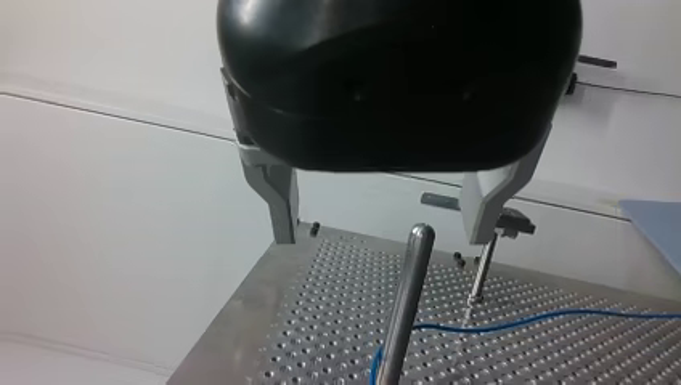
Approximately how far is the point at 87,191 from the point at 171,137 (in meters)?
0.28

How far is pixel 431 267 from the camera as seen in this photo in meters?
0.64

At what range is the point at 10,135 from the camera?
121.0cm

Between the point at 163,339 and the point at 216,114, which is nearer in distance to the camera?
the point at 216,114

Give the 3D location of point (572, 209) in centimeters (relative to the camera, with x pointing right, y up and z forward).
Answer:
(51.7, -0.4, 111.8)

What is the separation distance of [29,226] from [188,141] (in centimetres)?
51.2

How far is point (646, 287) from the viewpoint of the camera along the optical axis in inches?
44.68

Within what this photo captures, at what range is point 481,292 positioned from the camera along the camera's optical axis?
1.869 feet

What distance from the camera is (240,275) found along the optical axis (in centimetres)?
123.4

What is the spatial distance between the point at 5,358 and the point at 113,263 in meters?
0.39

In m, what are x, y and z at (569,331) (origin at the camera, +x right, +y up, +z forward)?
(0.242, -0.134, 0.530)

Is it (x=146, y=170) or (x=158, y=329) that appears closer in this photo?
(x=146, y=170)

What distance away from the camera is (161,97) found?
1.22m

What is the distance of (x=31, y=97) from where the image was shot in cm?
117.9

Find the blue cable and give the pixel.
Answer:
(521, 320)

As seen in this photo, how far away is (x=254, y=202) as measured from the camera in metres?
1.16

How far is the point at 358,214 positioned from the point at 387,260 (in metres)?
0.53

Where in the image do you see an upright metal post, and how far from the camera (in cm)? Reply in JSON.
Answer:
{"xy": [407, 308], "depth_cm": 22.8}

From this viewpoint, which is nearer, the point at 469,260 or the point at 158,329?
the point at 469,260
